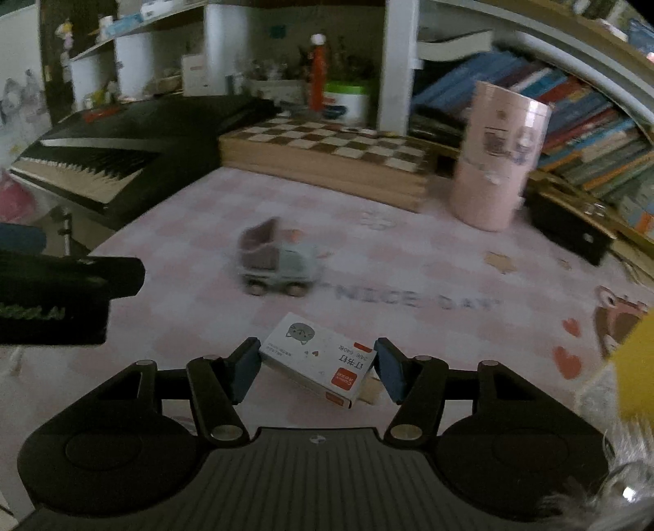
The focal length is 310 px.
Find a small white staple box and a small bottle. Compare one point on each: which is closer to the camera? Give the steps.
Small white staple box: pixel (325, 362), depth ≈ 13.1 cm
Small bottle: pixel (319, 70), depth ≈ 41.7 cm
Comparison: 13.1 < 41.7
Closer to the camera: small white staple box
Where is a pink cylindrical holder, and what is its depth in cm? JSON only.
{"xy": [507, 126], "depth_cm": 23.2}
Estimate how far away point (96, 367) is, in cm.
16.7
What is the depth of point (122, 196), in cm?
32.8
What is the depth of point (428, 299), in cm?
22.8
